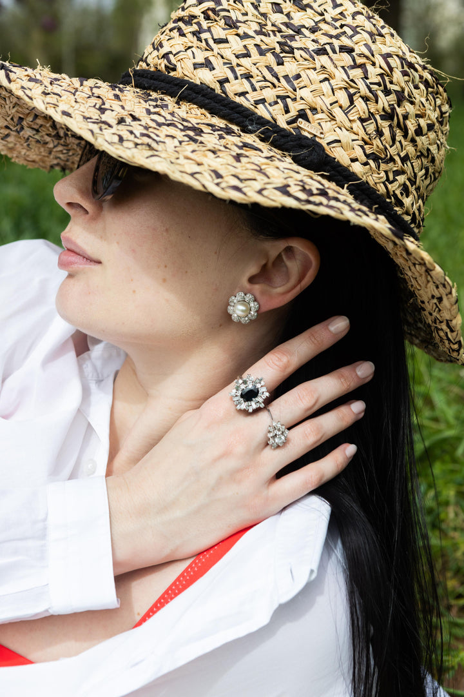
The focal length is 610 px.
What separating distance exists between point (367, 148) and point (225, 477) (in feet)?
2.89

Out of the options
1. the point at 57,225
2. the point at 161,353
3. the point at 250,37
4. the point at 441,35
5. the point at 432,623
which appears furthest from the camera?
the point at 441,35

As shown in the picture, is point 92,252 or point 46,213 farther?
point 46,213

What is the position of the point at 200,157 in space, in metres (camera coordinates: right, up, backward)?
(-0.07, 0.40, -1.28)

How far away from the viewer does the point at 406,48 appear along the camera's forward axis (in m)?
1.60

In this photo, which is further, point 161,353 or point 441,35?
point 441,35

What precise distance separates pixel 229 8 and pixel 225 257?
2.02 feet

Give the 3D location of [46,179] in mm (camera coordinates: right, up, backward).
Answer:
(-1570, 1428, -5160)

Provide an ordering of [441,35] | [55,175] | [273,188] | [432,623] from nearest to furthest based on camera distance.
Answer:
[273,188] < [432,623] < [55,175] < [441,35]

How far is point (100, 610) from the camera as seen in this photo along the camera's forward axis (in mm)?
1611

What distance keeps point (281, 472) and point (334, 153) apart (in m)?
0.90

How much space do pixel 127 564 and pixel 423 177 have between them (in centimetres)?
128

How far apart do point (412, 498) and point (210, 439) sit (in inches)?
32.6

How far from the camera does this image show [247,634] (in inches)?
56.2

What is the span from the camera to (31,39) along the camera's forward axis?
48.6 feet

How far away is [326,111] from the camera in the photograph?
1432 millimetres

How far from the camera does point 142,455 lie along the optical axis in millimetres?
1913

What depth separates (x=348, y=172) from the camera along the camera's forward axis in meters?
1.42

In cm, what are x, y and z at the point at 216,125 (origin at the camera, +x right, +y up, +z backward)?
(-4, 52, -144)

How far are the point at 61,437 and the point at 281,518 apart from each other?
0.65 m

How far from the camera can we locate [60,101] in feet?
4.77

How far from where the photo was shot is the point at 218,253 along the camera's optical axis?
1.60m

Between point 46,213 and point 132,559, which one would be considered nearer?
point 132,559
